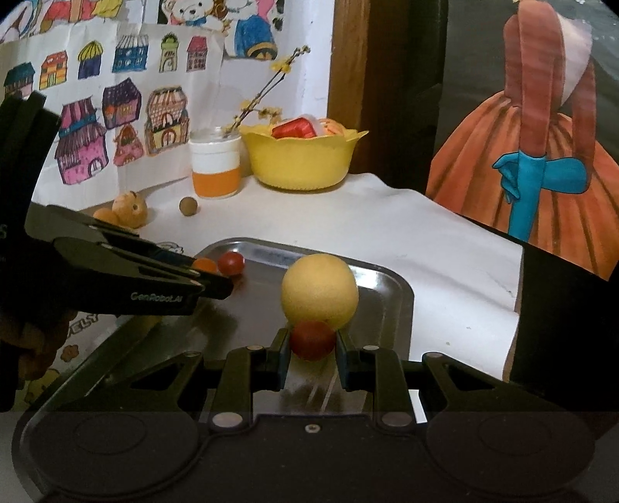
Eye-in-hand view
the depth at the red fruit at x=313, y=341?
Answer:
0.133 meters
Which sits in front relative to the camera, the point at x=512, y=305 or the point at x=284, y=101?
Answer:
the point at x=512, y=305
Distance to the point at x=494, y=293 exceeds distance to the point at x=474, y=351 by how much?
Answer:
0.068 meters
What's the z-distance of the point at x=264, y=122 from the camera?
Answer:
0.428 meters
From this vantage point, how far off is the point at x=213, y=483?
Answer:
0.037 meters
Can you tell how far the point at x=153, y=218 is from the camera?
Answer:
0.368 meters
